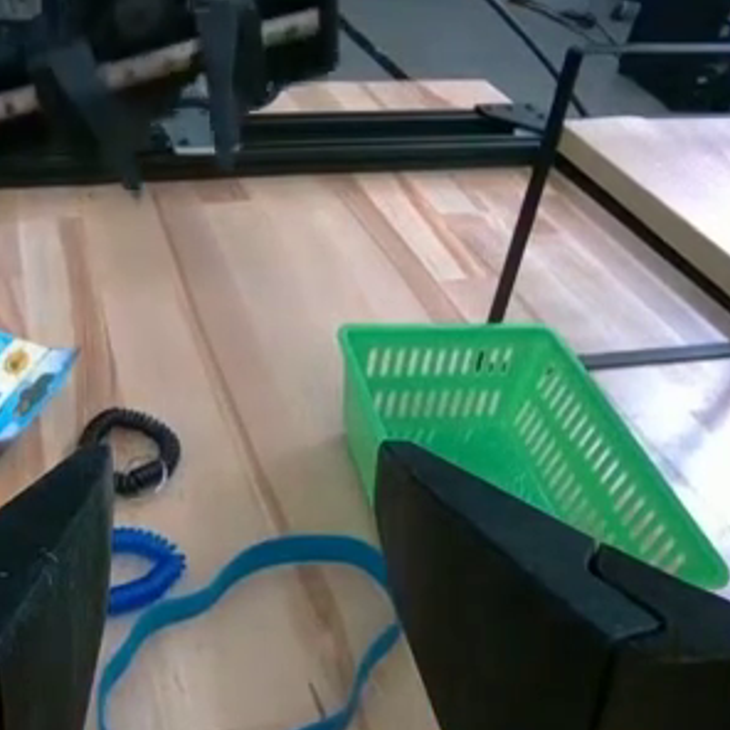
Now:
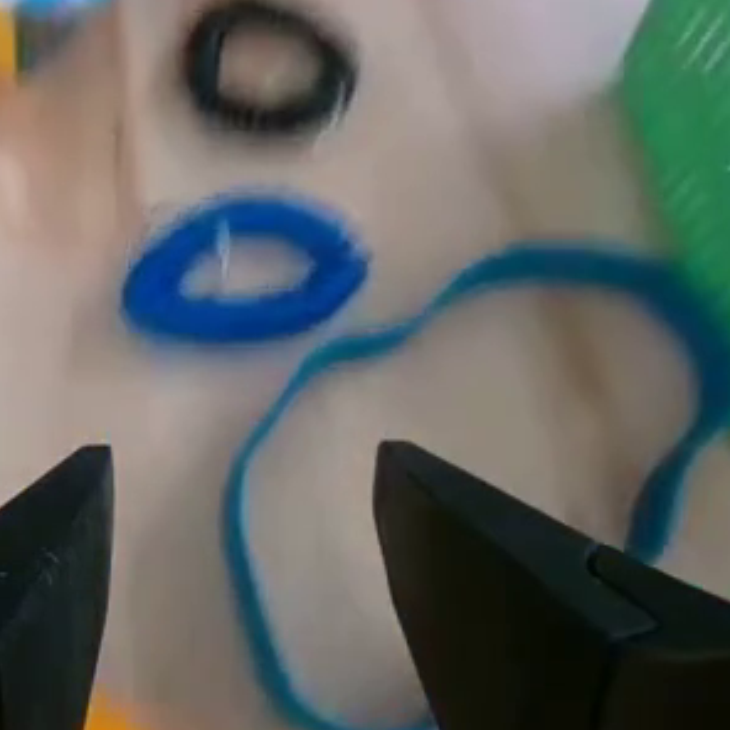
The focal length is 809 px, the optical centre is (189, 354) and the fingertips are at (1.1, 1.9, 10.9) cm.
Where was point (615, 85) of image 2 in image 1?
[342, 434]
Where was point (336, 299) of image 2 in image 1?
[165, 583]
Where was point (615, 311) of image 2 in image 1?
[342, 573]
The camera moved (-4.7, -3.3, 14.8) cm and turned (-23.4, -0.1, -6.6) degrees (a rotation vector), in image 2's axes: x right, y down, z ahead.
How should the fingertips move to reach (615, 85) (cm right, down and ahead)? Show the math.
In image 1: (342, 434)
Lens distortion: small
With the camera's turn undone = (342, 434) rotated by (23.4, 0.1, 6.6) degrees = (359, 114)
Parallax in x = 359 - 615 = -256 px
Pixels from centre = 359 - 189 = 170 px
Depth = (focal length × move right - pixels from centre × move ahead) / parallax = (809 × (-4.7) - 170 × 14.8) / (-256) = (-3802.3 - 2516) / (-256) = -6318.3 / (-256) = 24.7 cm
Right of the camera ≈ 13.2 cm
Down from the camera ≈ -8.3 cm
Offset = (right, down, depth) - fingertips = (13.2, -8.3, 24.7) - (1.1, 1.9, 10.9) = (12.1, -10.2, 13.8) cm
Is that point where the fingertips would close? no
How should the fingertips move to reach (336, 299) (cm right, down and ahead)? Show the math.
In image 1: (165, 583)
Lens distortion: small
With the camera's turn undone = (165, 583) rotated by (23.4, 0.1, 6.6) degrees = (161, 243)
Parallax in x = 161 - 336 = -175 px
Pixels from centre = 161 - 189 = -28 px
Depth = (focal length × move right - pixels from centre × move ahead) / parallax = (809 × (-4.7) - (-28) × 14.8) / (-175) = (-3802.3 - (-414.4)) / (-175) = -3387.9 / (-175) = 19.4 cm
Right of the camera = (x - centre x) × depth / focal length = (336 - 189) × 19.4 / 809 = 3.5 cm
Down from the camera = (y - centre y) × depth / focal length = (299 - 354) × 19.4 / 809 = -1.3 cm
Offset = (right, down, depth) - fingertips = (3.5, -1.3, 19.4) - (1.1, 1.9, 10.9) = (2.4, -3.2, 8.5) cm
Is that point where the fingertips would close? no
